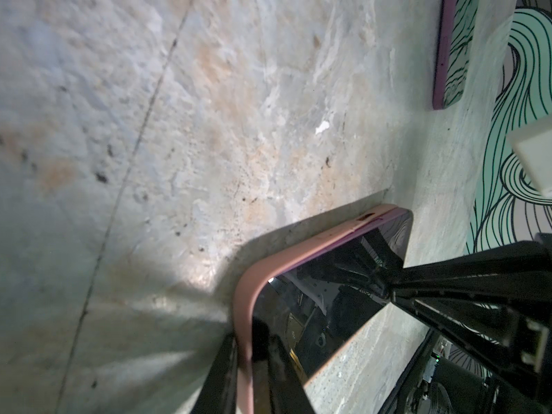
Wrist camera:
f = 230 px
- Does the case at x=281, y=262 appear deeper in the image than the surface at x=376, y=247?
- no
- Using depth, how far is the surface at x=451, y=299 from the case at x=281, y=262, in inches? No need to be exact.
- 5 inches
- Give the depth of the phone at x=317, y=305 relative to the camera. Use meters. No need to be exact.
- 0.11 meters
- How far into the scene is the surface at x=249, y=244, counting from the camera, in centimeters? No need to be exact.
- 9 centimeters
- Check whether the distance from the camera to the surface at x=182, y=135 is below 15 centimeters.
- yes
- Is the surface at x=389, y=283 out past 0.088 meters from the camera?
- yes
